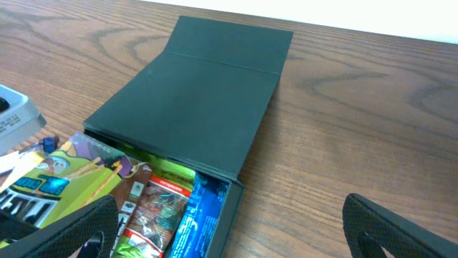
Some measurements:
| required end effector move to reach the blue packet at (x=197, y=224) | left: 3 centimeters, down: 13 centimeters and forward: 12 centimeters |
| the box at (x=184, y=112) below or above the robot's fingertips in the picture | above |
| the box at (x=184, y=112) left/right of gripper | left |
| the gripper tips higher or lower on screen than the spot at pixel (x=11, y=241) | higher |
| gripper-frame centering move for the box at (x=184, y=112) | left: 5 centimeters and down: 3 centimeters |
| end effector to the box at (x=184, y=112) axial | 20 centimeters |
